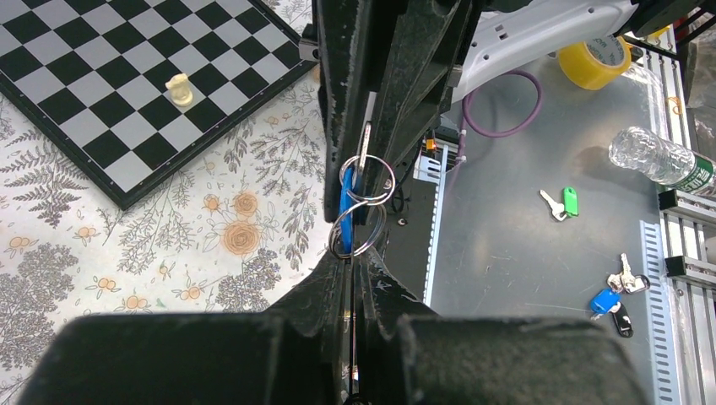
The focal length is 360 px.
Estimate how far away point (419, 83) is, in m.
0.135
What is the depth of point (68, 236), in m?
0.386
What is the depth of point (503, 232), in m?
0.508
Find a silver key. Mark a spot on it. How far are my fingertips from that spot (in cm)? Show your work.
Where the fingertips would meet: at (354, 252), depth ≈ 14.9 cm
Silver key: at (558, 207), depth ≈ 53.9 cm
Forward = object depth - fingertip depth = 53.9 - 14.9 = 39.0 cm
Right of the fingertips ≈ 29.9 cm
Down from the fingertips ≈ -1.8 cm
Total distance = √(forward² + right² + down²) = √(39.0² + 29.9² + (-1.8)²) = 49.2 cm
